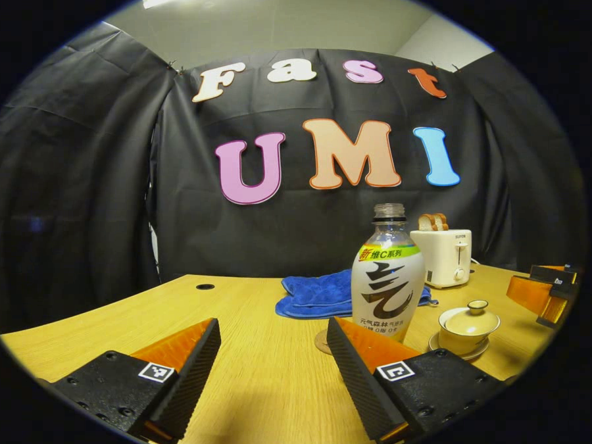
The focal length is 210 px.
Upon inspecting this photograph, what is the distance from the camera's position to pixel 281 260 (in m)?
0.731

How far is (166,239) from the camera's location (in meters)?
0.697

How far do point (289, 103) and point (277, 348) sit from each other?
0.947 meters

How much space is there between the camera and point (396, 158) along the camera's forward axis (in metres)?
0.749

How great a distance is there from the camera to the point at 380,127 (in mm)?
749

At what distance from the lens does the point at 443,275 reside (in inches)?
16.57

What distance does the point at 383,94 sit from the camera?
77.7 cm

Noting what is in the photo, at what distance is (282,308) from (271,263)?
36.4 centimetres

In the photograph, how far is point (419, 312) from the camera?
316 millimetres

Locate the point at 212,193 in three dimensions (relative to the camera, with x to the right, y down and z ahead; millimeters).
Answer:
(-321, -127, 758)

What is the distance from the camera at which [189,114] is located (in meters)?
0.753

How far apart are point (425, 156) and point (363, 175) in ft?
1.066

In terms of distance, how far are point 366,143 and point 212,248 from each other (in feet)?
2.458

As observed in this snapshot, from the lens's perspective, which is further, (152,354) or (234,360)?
(234,360)

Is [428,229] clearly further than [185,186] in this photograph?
No

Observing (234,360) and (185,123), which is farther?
(185,123)

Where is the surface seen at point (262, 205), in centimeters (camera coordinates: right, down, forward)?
(-12.1, -6.8, 75.0)

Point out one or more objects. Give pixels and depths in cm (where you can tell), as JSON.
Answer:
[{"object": "lid", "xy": [471, 320]}, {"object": "wooden table", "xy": [261, 383], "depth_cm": 15.6}, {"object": "water bottle", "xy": [387, 278]}]
